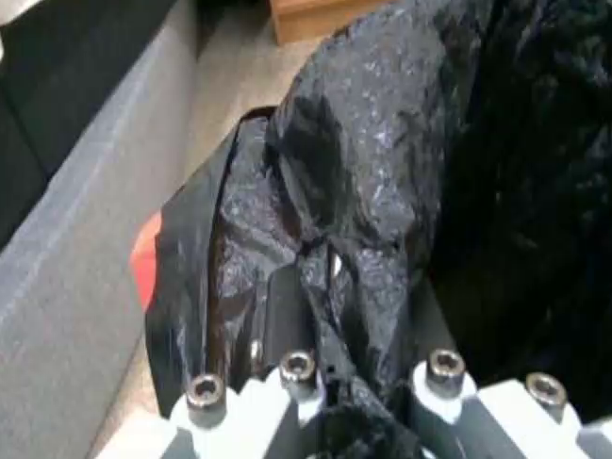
whats closer to the camera the surface at [101, 219] or the surface at [57, 400]
The surface at [57, 400]
the surface at [104, 362] or the surface at [611, 6] nearer to camera
The surface at [611, 6]
From where this photo was taken, how far away is the surface at [43, 26]?
48 cm
Nearer to camera: the surface at [334, 322], or the surface at [8, 429]?
The surface at [334, 322]
Distance between the surface at [57, 400] and the surface at [611, 6] please
47 cm
Straight-line distance, the surface at [8, 429] to the surface at [101, 219]?
20 cm
